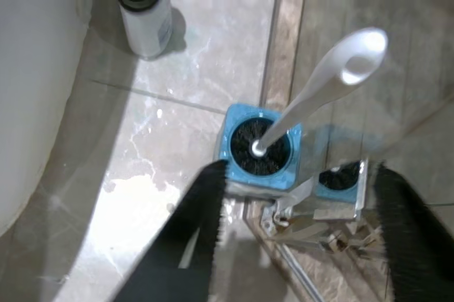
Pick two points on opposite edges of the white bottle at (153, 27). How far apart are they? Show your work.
Real size ~ 7.3 cm
Edge pixels: (125, 29), (171, 27)
Size in pixels = sqrt((171 - 125)**2 + (29 - 27)**2) = 46 px
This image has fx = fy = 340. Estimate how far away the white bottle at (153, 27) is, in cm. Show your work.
Distance = focal length * real size / size in pixels = 340 * 7.3 / 46 = 54.0 cm
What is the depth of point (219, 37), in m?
0.618
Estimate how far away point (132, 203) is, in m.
0.544
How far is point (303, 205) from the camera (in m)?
0.406
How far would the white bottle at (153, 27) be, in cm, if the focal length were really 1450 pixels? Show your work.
Distance = focal length * real size / size in pixels = 1450 * 7.3 / 46 = 230.1 cm
